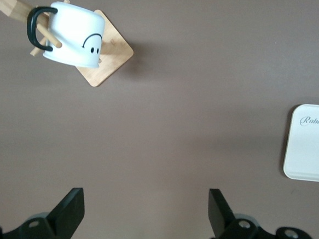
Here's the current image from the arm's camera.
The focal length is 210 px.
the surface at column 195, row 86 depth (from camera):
24.1 inches
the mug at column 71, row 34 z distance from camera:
12.5 inches
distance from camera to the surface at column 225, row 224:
4.4 inches
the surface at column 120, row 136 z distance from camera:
25.6 inches
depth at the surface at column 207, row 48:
23.4 inches
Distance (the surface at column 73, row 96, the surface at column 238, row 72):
19.3 inches
